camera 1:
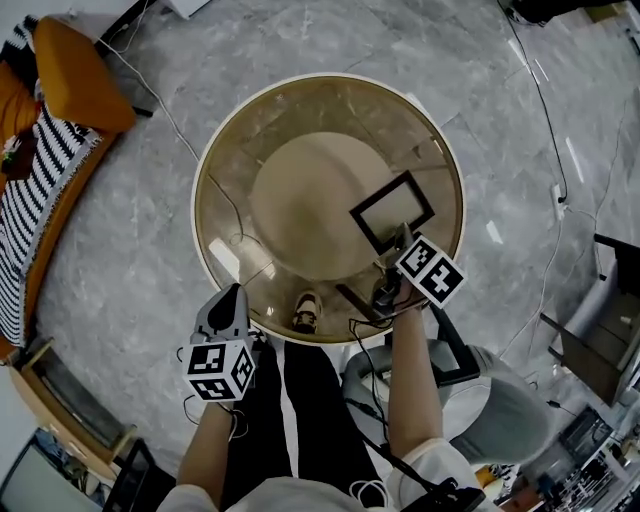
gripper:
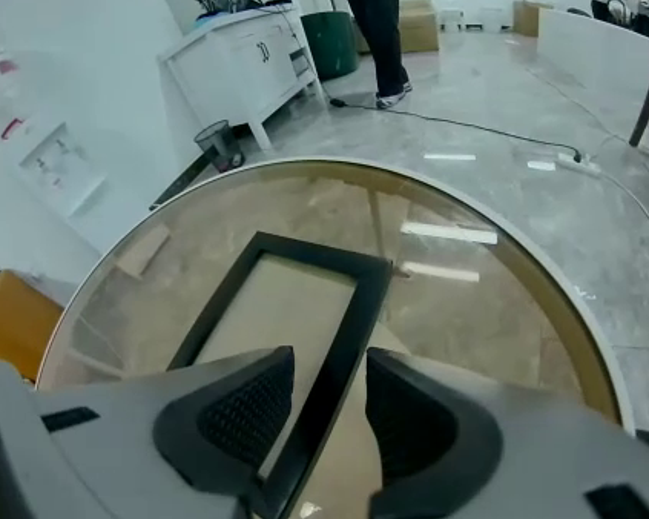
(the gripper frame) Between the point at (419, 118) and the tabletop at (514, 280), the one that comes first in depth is the tabletop at (514, 280).
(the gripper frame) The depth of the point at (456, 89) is 125.5 centimeters.
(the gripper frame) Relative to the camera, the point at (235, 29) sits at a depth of 89.6 centimeters.
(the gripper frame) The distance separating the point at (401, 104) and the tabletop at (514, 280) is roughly 160.4 centimeters.
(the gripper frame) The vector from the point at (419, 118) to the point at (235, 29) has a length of 116.7 centimeters.
